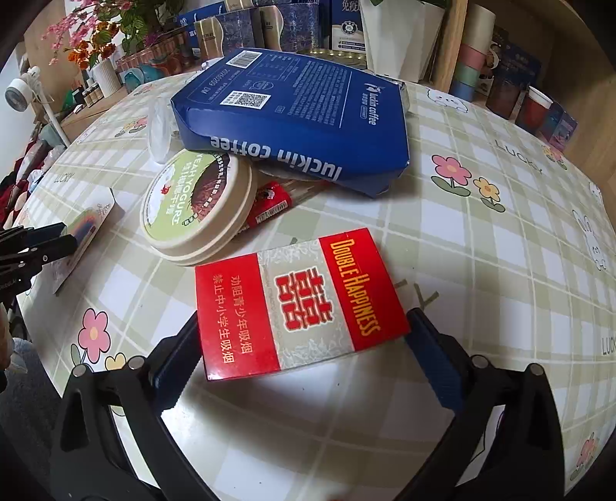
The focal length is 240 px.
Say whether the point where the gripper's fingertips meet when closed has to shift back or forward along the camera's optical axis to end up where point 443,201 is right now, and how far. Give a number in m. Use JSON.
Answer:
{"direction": "forward", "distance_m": 0.027}

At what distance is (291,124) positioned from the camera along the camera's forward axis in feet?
0.384

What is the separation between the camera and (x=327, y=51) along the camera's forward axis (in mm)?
488

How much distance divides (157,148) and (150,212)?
0.347ft

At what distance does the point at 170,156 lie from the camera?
0.636 feet

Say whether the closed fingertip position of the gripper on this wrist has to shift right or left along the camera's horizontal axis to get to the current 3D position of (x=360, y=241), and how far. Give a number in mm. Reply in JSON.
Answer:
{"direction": "right", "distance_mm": 24}

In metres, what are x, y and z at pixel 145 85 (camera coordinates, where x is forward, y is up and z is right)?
(0.410, 0.435, -0.438)

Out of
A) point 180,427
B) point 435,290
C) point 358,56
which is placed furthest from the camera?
point 358,56

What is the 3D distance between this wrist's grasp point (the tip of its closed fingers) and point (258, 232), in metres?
0.057

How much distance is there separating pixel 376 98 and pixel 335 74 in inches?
1.60

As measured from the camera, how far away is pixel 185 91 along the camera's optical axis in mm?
113

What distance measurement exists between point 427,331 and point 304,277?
5.9cm

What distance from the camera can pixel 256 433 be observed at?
3.33 inches

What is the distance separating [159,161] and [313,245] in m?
0.188

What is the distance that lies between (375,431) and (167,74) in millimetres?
859

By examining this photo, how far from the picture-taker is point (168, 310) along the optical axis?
4.62 inches

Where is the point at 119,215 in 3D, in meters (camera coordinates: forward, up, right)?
(0.158, 0.028, -0.167)

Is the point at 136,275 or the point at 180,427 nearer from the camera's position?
the point at 180,427

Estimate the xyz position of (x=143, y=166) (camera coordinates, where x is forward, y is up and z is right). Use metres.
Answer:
(0.192, 0.084, -0.171)

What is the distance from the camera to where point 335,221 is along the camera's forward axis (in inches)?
5.79

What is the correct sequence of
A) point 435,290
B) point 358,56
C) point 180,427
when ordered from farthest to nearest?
point 358,56
point 435,290
point 180,427

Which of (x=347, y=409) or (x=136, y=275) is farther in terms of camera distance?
(x=136, y=275)

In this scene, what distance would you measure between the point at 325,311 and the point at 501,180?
0.734 ft

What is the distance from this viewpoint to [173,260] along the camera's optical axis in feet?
0.411

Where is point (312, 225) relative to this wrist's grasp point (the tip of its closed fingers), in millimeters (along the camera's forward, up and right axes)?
(17, 50, 2)

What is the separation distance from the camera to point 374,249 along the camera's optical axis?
0.363 feet

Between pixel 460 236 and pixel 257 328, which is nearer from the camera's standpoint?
pixel 257 328
